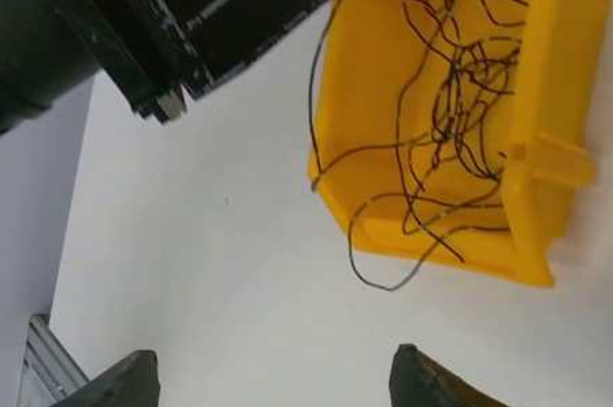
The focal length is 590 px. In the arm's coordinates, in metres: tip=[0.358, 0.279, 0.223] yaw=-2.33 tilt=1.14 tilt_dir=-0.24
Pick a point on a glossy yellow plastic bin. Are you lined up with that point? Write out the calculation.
Glossy yellow plastic bin: pixel (370, 36)
Spot straight below the gripper: (588, 327)
Gap right in the picture ≈ -0.086 m
Gap up in the picture ≈ 0.156 m
Picture right, in the arm's axes = (cos(yaw), sin(yaw)) = (cos(-2.33), sin(-2.33)) = (-0.688, -0.725)
Picture up, in the arm's axes = (-sin(yaw), cos(yaw)) = (0.725, -0.688)
Move = gap right * picture right + gap up * picture up = -0.086 * (-0.688, -0.725) + 0.156 * (0.725, -0.688) = (0.172, -0.045) m
Goal = tip + move = (0.358, 0.279) + (0.172, -0.045) = (0.530, 0.234) m
Distance to move = sqrt(0.172^2 + (-0.045)^2) = 0.178 m
Lined up (within 0.02 m)? 0.178 >= 0.02, so no
